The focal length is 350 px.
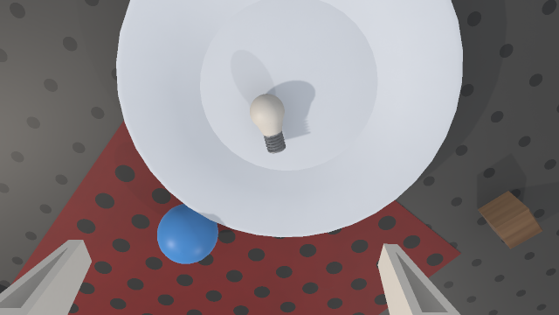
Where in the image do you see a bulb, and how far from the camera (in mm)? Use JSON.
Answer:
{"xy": [269, 120], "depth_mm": 197}

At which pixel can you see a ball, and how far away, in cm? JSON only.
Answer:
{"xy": [186, 234], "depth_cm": 21.6}

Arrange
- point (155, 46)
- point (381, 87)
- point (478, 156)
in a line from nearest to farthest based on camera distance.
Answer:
1. point (155, 46)
2. point (381, 87)
3. point (478, 156)

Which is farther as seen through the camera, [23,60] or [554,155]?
[554,155]

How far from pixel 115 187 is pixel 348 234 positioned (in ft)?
0.561

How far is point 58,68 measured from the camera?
0.206 metres

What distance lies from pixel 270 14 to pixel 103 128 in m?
0.127

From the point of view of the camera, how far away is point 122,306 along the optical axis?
293 millimetres

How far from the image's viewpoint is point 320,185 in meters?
0.234

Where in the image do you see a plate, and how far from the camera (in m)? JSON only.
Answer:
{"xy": [329, 83], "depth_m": 0.209}

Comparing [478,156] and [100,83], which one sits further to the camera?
[478,156]

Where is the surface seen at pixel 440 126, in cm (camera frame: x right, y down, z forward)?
(9.4, -1.8, 20.3)

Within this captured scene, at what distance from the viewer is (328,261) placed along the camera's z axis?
0.276m

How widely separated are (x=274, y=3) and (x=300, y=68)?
1.51 inches

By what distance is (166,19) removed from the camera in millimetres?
180

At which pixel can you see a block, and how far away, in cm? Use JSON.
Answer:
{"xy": [510, 220], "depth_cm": 23.4}

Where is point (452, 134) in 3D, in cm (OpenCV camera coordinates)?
(11.4, -1.5, 23.1)

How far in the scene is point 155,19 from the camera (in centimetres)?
17.8

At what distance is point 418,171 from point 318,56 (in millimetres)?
93

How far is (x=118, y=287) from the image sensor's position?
28.3 centimetres

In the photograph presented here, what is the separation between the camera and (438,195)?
252mm
